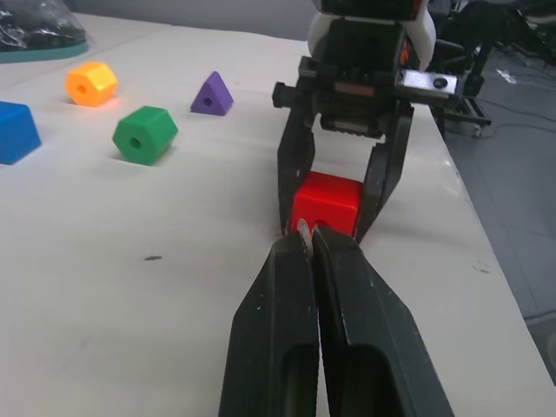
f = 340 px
Q: How far back from the lens is point (x=147, y=135)? Use mm.
A: 207
Q: How far back from the lens is point (x=300, y=278)? Use mm.
A: 71
Q: How far back from the lens is point (x=90, y=155)? Use mm.
A: 227
Q: How far back from the lens is point (x=241, y=213)? Use mm.
A: 191
